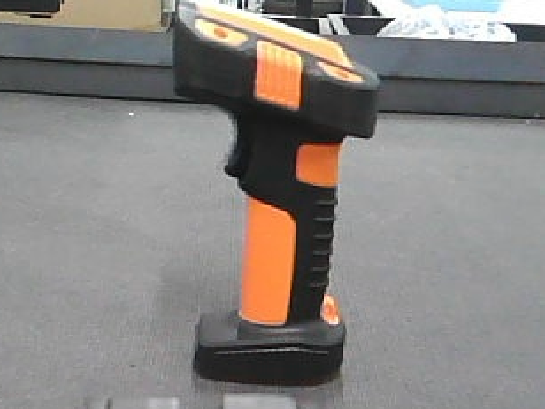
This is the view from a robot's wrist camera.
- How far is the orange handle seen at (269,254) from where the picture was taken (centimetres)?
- 43.0 centimetres.
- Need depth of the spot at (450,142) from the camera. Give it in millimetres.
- 909 millimetres.
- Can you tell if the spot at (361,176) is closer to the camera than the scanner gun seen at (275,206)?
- No.
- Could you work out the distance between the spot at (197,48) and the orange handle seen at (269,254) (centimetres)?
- 11.1 centimetres.
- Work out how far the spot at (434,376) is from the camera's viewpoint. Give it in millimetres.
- 468 millimetres.
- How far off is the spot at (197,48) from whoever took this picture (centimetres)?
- 37.4 centimetres.
